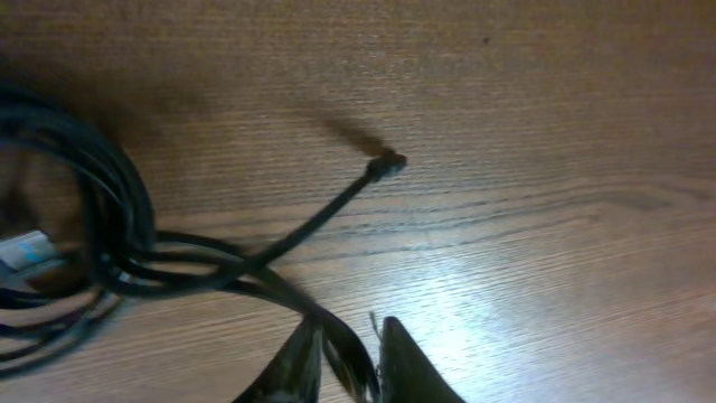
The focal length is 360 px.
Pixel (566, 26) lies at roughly 18.5 cm from the camera.
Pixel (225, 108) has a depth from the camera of 14.6 cm.
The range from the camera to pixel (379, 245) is 17.9 cm.
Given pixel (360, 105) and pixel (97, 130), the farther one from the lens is pixel (360, 105).
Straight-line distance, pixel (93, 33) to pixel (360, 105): 10.3 cm.
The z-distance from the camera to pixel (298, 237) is 16.6 cm.
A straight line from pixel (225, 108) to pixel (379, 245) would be 9.4 cm long.
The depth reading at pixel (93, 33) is 12.8 cm.
